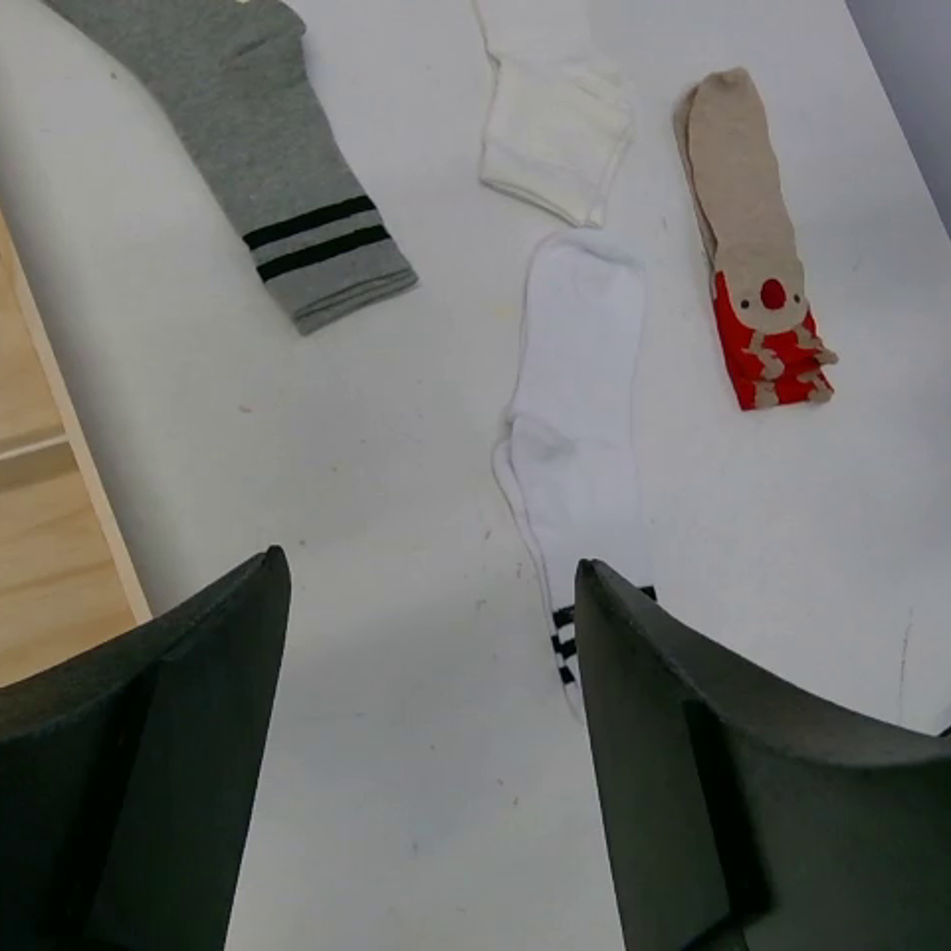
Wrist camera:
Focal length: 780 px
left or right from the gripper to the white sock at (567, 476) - right
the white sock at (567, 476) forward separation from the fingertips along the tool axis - 217 mm
